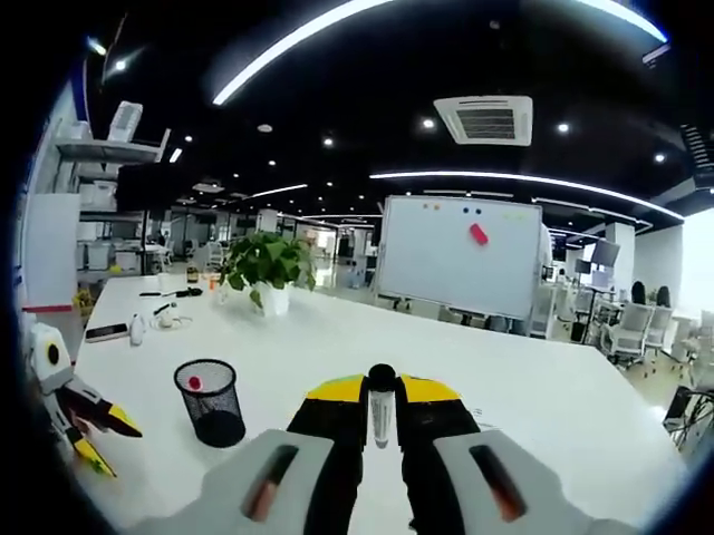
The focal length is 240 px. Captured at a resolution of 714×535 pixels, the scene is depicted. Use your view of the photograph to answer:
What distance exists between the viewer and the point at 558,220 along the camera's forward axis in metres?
4.245

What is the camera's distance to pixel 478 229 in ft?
3.761

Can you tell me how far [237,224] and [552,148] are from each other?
6191mm

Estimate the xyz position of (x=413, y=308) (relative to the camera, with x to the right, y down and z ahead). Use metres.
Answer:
(0.572, 0.505, 3.358)

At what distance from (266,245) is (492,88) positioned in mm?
2239

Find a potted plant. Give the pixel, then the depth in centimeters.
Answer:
(263, 268), 69.1 centimeters

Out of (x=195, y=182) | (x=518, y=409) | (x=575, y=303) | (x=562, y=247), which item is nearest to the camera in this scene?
(x=518, y=409)

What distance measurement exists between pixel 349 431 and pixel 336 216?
4.993 metres

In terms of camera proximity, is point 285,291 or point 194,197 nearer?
point 285,291

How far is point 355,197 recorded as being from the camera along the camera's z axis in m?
4.695

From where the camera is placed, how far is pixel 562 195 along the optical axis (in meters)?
3.432

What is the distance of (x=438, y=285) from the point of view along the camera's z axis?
1271mm

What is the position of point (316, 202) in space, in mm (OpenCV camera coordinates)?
(-1240, -1535, 4832)

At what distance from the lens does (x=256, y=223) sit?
15.742 feet

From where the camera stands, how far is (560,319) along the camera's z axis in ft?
11.696

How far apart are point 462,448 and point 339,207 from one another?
4993 mm

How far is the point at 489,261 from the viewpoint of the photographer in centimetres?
112.2

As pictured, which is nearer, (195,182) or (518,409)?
(518,409)
